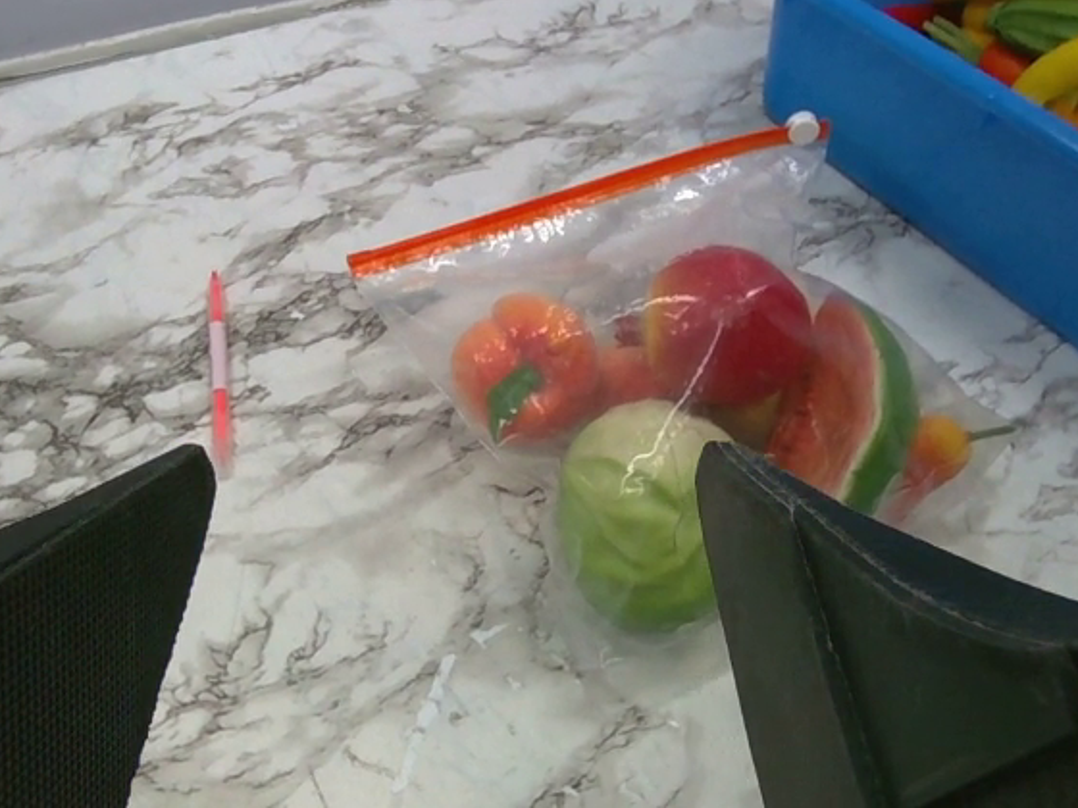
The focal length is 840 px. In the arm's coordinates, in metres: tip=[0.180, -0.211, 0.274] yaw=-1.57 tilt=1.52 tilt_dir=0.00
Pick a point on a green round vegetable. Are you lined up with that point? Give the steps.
Green round vegetable: at (626, 505)
Spot straight below the gripper: (462, 767)
Error right in the picture: about 0.065 m
Error up in the picture: about 0.078 m
Picture right, in the arm's axes = (cos(yaw), sin(yaw)) = (cos(-1.57), sin(-1.57)) = (0.001, -1.000)
Picture up, in the arm's axes = (-sin(yaw), cos(yaw)) = (1.000, 0.001)
Move = error right * picture right + error up * picture up = 0.065 * (0.001, -1.000) + 0.078 * (1.000, 0.001) = (0.078, -0.065) m
Goal = tip + move = (0.180, -0.211) + (0.078, -0.065) = (0.258, -0.276) m
Length of the move = sqrt(0.078^2 + (-0.065)^2) = 0.102 m
Lined up (within 0.02 m)? 0.102 >= 0.02, so no
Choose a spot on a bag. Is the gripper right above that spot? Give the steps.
Bag: at (615, 322)
Spot straight below the gripper: (462, 767)
Error right in the picture: about 0.068 m
Error up in the picture: about 0.170 m
Picture right, in the arm's axes = (cos(yaw), sin(yaw)) = (cos(-1.57), sin(-1.57)) = (0.001, -1.000)
Picture up, in the arm's axes = (-sin(yaw), cos(yaw)) = (1.000, 0.001)
Move = error right * picture right + error up * picture up = 0.068 * (0.001, -1.000) + 0.170 * (1.000, 0.001) = (0.170, -0.068) m
Goal = tip + move = (0.180, -0.211) + (0.170, -0.068) = (0.350, -0.279) m
Length of the move = sqrt(0.170^2 + (-0.068)^2) = 0.183 m
Lined up (within 0.02 m)? 0.183 >= 0.02, so no
